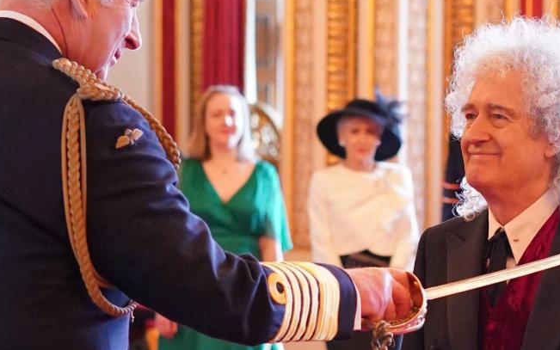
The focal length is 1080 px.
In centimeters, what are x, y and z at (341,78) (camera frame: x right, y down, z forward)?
(37, -59, 659)

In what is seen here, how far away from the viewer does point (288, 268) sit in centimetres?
211

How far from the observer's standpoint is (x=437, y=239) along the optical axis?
2.57 m

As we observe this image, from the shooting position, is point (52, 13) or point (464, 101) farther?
point (464, 101)

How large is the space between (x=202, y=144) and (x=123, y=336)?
3620mm

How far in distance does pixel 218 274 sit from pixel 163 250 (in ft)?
0.39

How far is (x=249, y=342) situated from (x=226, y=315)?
3.3 inches

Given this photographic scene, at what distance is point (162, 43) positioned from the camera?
7.63m

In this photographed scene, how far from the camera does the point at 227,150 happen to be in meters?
5.61

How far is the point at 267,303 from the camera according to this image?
202 cm

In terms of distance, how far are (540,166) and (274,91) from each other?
5.26 metres

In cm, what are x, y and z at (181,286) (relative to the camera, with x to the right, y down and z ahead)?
(-17, 20, 192)

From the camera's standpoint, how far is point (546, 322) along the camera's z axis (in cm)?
220

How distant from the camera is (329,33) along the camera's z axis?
6.60 metres

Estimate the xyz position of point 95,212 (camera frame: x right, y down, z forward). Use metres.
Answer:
(-0.32, 0.07, 1.88)

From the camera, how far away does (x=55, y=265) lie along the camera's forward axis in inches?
75.4

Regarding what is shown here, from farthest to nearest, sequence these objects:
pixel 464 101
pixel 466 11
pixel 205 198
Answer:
1. pixel 466 11
2. pixel 205 198
3. pixel 464 101

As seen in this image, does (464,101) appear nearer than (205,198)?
Yes

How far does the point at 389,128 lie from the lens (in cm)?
560

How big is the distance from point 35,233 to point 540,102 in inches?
44.3

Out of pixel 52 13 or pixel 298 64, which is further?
pixel 298 64

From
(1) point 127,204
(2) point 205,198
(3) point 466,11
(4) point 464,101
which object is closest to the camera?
(1) point 127,204

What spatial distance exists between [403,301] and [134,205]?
25.3 inches
